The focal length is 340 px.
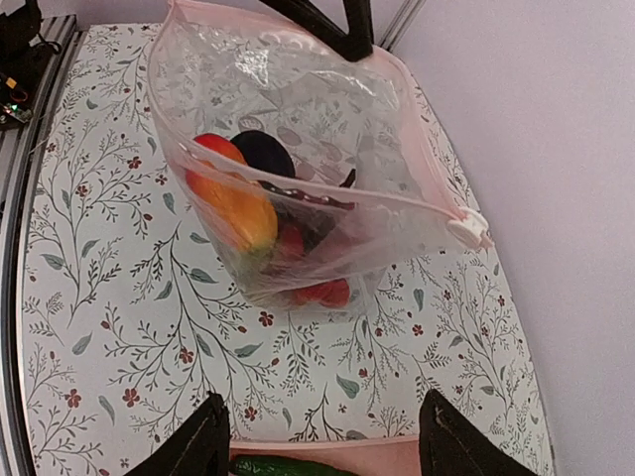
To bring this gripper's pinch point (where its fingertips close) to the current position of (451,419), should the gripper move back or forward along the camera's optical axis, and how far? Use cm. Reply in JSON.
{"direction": "back", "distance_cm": 2.2}

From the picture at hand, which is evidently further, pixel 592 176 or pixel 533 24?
pixel 533 24

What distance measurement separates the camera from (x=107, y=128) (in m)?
0.385

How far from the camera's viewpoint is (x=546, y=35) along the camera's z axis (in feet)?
1.329

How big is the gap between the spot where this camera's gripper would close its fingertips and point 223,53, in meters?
0.191

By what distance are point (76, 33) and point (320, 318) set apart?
26.98 inches

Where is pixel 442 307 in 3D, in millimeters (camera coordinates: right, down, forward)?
(175, 103, 452)

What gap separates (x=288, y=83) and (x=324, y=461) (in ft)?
1.156

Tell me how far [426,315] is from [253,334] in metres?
0.234

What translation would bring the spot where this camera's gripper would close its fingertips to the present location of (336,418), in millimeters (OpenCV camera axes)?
(18, 150, 242)

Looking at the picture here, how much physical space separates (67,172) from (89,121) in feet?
0.289

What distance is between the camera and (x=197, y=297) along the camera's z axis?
343 millimetres

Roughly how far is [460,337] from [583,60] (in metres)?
0.469

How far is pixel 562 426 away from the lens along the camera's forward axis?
0.421m

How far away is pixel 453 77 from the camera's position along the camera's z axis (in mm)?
610

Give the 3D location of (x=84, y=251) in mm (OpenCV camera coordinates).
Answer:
(-259, 18, 313)

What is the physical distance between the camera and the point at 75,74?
1.311 ft

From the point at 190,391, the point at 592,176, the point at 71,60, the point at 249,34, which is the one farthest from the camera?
the point at 71,60

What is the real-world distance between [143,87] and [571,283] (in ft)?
2.410

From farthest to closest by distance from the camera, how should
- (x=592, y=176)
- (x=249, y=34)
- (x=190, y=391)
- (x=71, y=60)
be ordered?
(x=71, y=60) → (x=592, y=176) → (x=190, y=391) → (x=249, y=34)

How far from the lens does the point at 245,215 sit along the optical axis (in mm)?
188

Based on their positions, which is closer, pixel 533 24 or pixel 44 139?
pixel 44 139

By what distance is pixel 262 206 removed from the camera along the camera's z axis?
19.2cm

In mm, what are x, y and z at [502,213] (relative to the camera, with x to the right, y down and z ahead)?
(333, -40, 551)

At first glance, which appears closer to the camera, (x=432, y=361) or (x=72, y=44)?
(x=432, y=361)

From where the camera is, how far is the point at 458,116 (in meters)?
0.618

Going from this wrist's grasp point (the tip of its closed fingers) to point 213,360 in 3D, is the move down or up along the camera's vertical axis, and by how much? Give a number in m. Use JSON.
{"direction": "down", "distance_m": 0.076}
